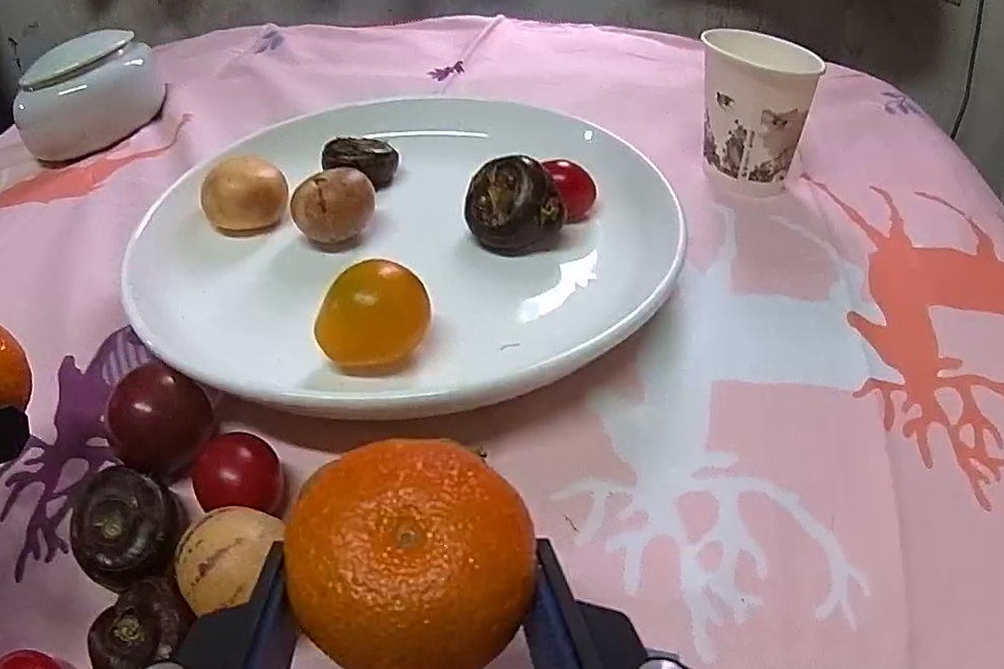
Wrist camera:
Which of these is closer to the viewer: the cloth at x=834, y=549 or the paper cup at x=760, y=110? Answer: cloth
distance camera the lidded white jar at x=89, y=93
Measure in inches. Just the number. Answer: 16.1
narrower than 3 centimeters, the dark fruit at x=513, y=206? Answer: no
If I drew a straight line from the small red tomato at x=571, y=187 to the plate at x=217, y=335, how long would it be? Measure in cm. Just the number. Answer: 17.8
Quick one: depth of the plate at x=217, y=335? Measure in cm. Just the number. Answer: 26.1
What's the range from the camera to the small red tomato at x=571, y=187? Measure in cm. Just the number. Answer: 28.5
